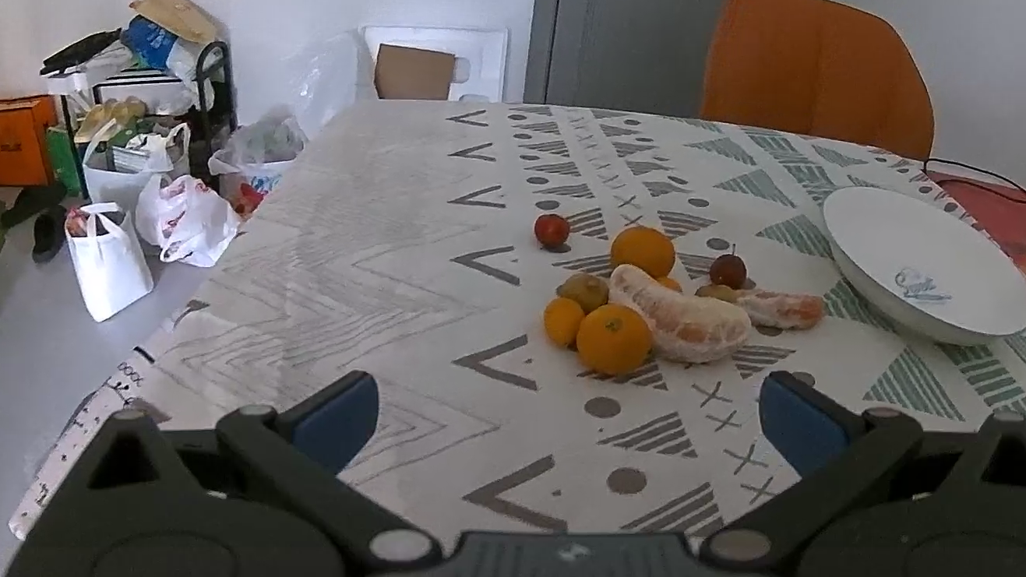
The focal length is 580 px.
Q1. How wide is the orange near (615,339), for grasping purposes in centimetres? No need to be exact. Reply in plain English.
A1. roughly 4 cm

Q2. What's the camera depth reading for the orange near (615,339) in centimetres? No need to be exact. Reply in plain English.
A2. The depth is 29 cm.

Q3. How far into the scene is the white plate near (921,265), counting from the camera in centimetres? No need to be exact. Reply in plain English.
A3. It's 44 cm away.

